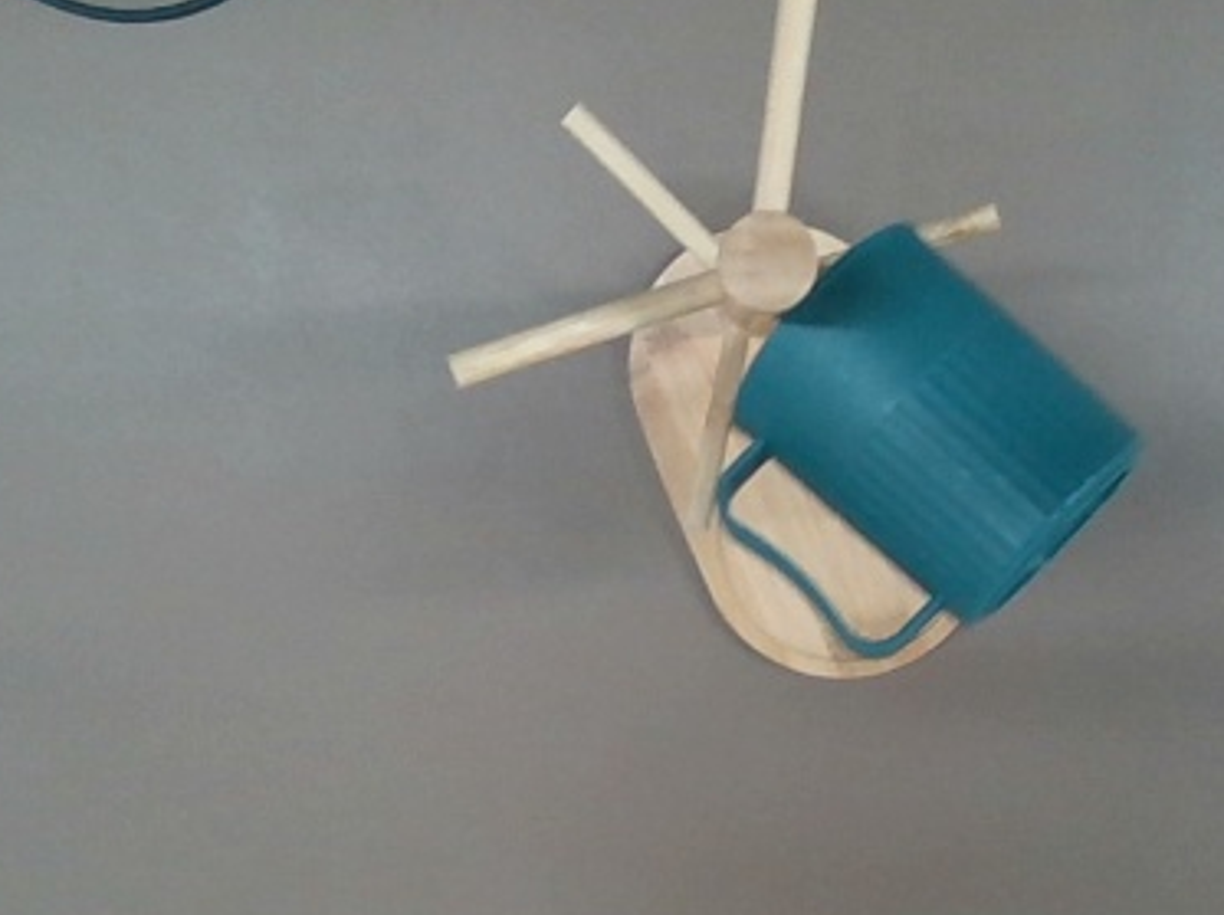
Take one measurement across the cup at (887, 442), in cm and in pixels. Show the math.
True span ≈ 9.8 cm
Edges: (771, 335), (1031, 576)
Apparent span = √((1031 − 771)² + (576 − 335)²) = 355 px
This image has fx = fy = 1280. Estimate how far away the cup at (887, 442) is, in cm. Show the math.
Distance from the camera = focal length × true span ÷ apparent span = 1280 × 9.8 ÷ 355 = 35.3 cm
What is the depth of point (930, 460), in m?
0.34
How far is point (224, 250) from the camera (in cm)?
58.6
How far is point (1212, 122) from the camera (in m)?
0.57
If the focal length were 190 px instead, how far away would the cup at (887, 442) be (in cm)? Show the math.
Distance from the camera = focal length × true span ÷ apparent span = 190 × 9.8 ÷ 355 = 5.2 cm
